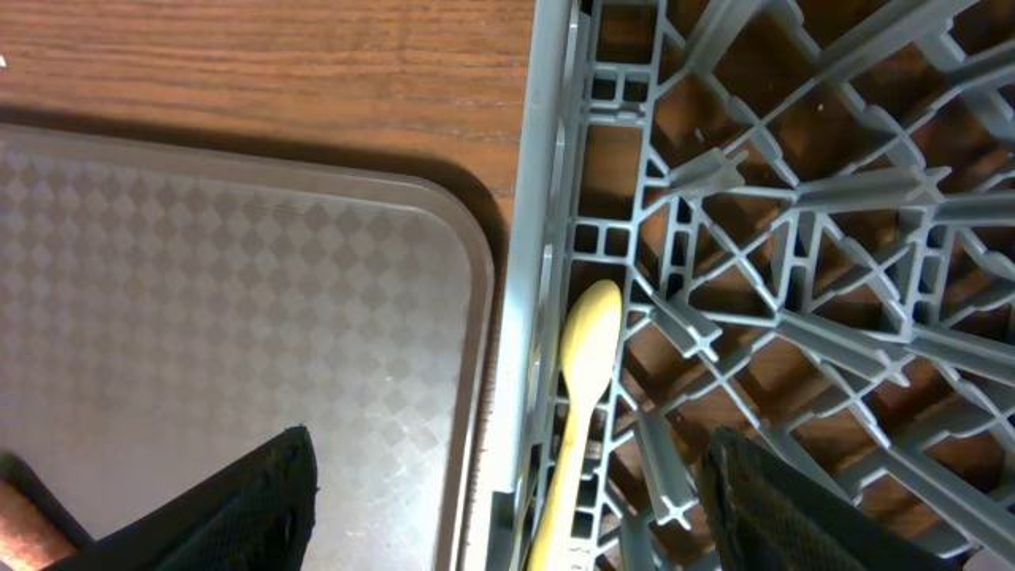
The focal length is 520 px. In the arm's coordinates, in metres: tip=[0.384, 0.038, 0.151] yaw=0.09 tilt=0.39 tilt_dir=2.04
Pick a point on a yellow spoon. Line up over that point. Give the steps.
Yellow spoon: at (590, 335)
Spot straight below the gripper: (534, 385)
Gap right in the image ≈ 0.018 m
Gap up in the image ≈ 0.005 m
Image right, in the arm's axes = (cos(yaw), sin(yaw)) = (cos(0.09), sin(0.09)) = (0.996, 0.090)
Image up, in the arm's axes = (-sin(yaw), cos(yaw)) = (-0.090, 0.996)
Move = gap right × image right + gap up × image up = 0.018 × (0.996, 0.090) + 0.005 × (-0.090, 0.996) = (0.017, 0.007) m
Target = tip + move = (0.384, 0.038) + (0.017, 0.007) = (0.401, 0.045) m
Distance to move = √(0.017² + 0.007²) = 0.018 m
Lined up before the move (within 0.02 m)? 0.018 < 0.02, so yes
